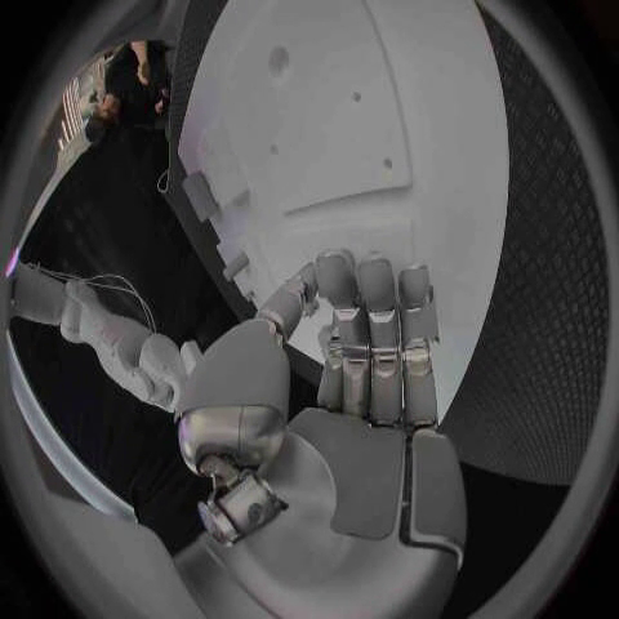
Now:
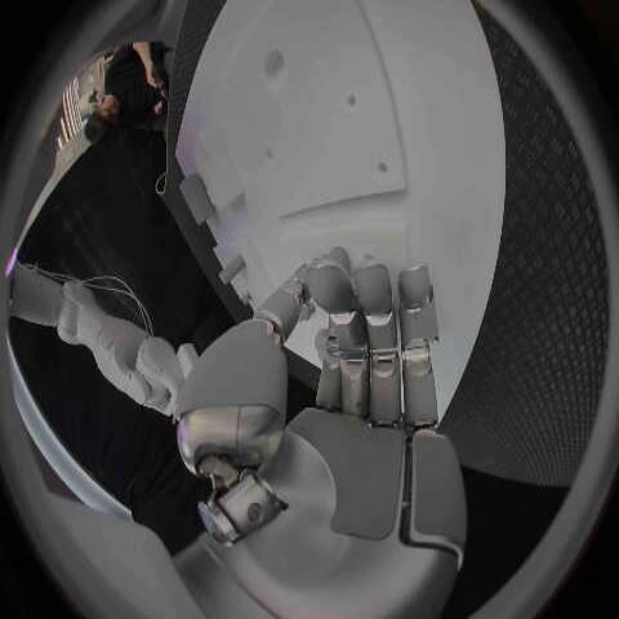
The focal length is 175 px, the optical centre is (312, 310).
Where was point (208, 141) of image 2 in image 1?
[211, 138]
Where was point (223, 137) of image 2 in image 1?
[227, 134]
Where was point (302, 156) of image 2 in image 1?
[306, 152]
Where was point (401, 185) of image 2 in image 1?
[406, 181]
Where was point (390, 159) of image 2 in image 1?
[394, 155]
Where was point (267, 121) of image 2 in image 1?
[271, 118]
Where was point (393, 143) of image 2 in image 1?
[398, 140]
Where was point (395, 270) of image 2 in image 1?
[397, 268]
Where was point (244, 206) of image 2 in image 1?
[248, 204]
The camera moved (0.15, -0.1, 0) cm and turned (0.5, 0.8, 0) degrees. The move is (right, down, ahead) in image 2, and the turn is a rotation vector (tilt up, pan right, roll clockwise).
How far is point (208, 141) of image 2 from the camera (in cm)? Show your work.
In image 1: (211, 138)
Lens distortion: too large to triangulate
Depth by eye: about 12.1 cm
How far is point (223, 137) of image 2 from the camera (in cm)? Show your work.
In image 1: (227, 134)
Lens distortion: too large to triangulate
Depth by eye: about 12.7 cm
